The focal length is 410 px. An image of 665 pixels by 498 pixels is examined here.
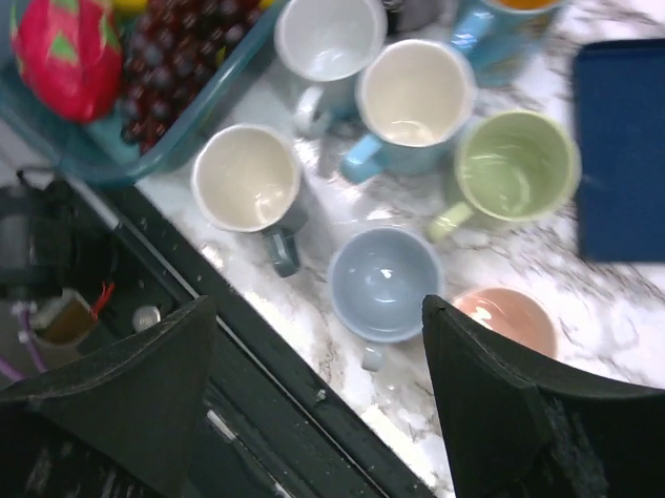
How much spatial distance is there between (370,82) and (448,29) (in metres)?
0.169

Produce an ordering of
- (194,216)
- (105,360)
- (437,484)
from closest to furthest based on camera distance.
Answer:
(105,360) → (437,484) → (194,216)

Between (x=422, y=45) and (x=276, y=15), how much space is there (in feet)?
0.441

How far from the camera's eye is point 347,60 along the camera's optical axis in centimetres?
39.3

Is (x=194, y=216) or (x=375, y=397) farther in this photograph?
(x=194, y=216)

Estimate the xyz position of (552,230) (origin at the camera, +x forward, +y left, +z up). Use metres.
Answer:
(0.386, -0.208, 0.017)

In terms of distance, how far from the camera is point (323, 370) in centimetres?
39.9

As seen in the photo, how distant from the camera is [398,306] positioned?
1.235 ft

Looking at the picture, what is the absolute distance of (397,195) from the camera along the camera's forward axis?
40.8 centimetres

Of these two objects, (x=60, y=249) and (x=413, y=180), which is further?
(x=413, y=180)

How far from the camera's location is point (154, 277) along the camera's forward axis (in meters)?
0.426

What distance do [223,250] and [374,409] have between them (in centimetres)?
21.7

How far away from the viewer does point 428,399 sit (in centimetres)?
38.4

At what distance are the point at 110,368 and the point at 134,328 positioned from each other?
14.87 inches

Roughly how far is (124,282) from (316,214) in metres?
0.213

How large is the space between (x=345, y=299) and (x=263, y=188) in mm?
124

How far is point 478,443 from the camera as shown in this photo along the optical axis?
0.091 meters

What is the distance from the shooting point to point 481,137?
34.3 centimetres

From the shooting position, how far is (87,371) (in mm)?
82

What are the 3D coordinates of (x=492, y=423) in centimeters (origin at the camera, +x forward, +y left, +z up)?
(8.3, -3.3, -3.6)

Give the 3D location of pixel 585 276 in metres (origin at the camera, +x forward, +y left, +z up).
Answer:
(0.378, -0.235, -0.026)

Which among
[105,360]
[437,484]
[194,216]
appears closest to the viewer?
[105,360]

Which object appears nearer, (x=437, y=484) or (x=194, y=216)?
(x=437, y=484)
